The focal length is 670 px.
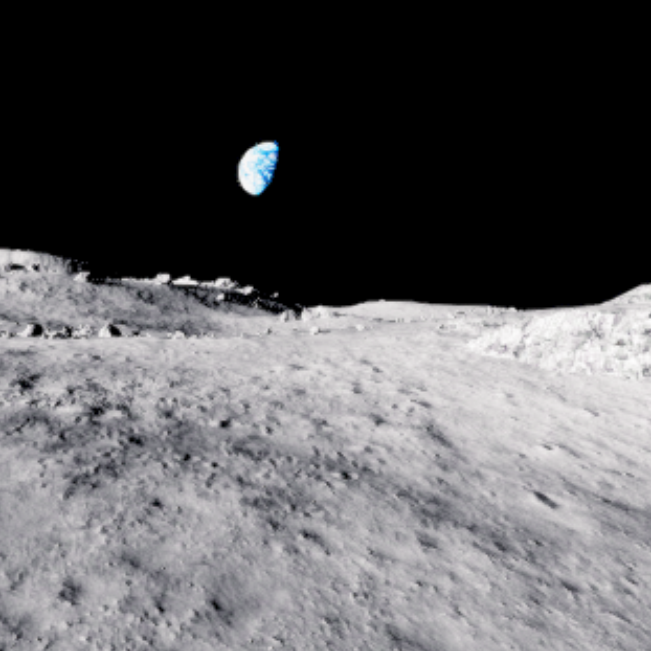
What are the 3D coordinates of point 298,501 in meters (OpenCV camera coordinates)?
(-0.56, 3.26, 13.16)

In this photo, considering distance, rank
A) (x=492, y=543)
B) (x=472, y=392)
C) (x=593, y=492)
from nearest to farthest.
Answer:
(x=492, y=543)
(x=593, y=492)
(x=472, y=392)

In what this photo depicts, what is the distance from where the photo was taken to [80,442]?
1543 cm

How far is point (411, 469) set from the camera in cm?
1572

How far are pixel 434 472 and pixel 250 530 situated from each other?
5466 millimetres

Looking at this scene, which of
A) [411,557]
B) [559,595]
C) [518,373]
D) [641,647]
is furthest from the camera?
[518,373]

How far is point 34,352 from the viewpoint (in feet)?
110

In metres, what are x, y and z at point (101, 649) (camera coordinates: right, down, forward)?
(-2.54, 3.59, 7.86)

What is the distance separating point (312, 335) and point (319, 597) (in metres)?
31.2

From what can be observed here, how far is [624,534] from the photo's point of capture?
42.6ft

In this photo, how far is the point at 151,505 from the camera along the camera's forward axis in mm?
12140

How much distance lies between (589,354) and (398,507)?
1485cm

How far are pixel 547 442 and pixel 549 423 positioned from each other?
1.87m

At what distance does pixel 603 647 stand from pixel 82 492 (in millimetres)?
8539

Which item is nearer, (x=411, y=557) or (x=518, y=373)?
(x=411, y=557)

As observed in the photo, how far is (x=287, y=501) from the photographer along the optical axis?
13.1m

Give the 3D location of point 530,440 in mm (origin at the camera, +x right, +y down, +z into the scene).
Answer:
(5347, 2935, 18562)

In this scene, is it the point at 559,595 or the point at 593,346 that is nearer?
the point at 559,595

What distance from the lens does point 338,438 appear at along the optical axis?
705 inches

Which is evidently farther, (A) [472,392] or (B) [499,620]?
(A) [472,392]

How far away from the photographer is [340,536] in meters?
11.8

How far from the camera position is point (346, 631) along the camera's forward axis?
909 centimetres

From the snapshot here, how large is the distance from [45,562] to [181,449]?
627 cm
